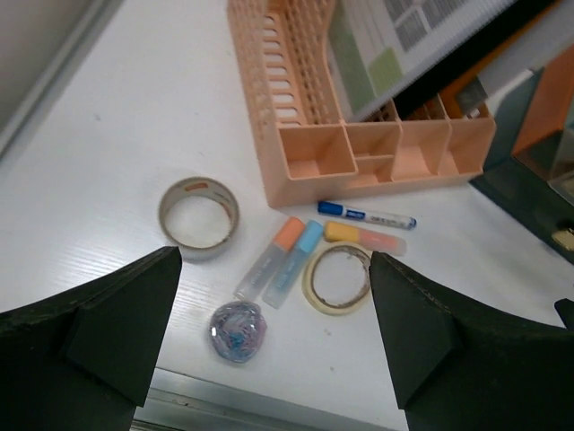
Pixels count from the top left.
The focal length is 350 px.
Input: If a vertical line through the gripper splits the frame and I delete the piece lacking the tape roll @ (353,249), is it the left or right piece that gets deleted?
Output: left
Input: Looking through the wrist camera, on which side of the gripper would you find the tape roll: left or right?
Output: right
